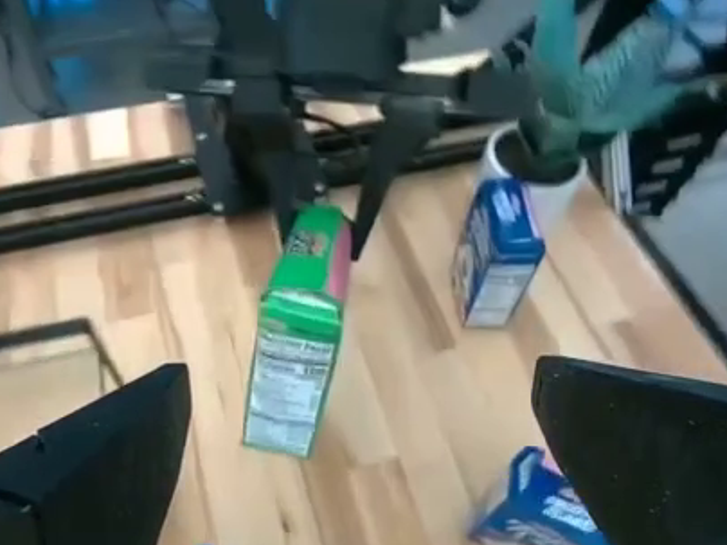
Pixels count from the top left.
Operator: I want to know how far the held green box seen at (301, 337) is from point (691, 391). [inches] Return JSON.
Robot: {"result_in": 7.7}
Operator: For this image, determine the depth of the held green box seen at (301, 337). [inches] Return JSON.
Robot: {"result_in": 10.3}
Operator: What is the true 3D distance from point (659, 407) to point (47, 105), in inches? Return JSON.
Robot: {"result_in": 84.6}
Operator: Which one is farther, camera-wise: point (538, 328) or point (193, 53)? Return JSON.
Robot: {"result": "point (538, 328)"}
